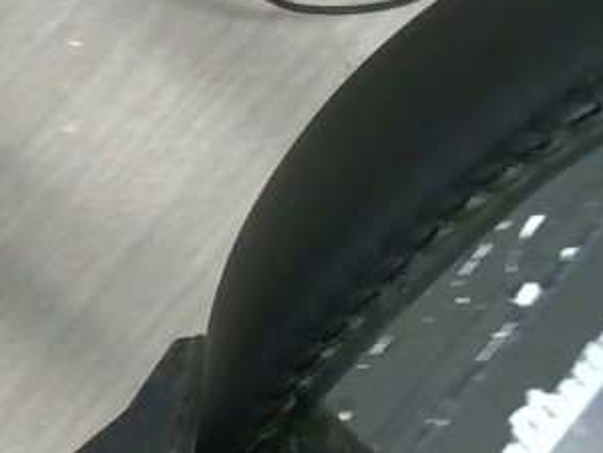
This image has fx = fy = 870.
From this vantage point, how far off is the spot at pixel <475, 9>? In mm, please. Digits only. 89
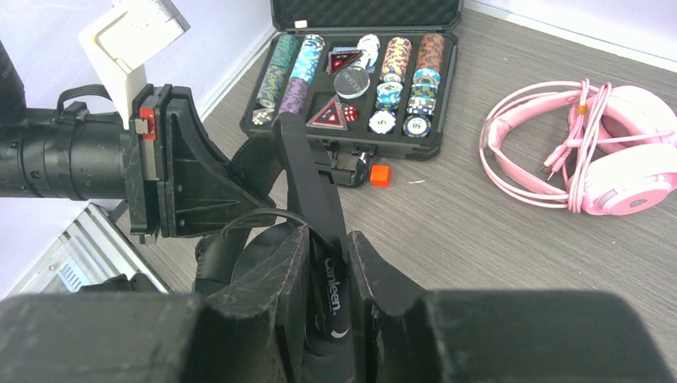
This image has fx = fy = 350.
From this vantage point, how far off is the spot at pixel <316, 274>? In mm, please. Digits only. 152
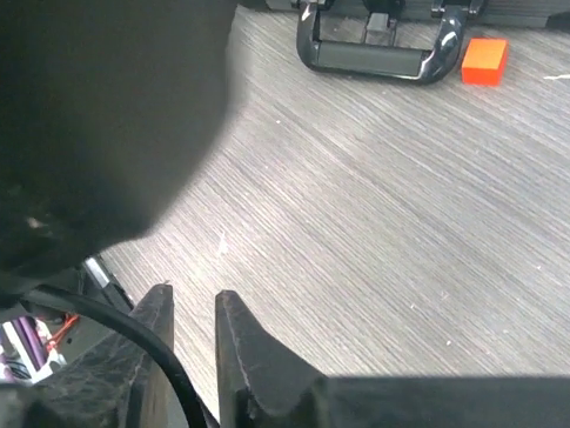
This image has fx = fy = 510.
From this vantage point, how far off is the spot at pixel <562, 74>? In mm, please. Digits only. 417
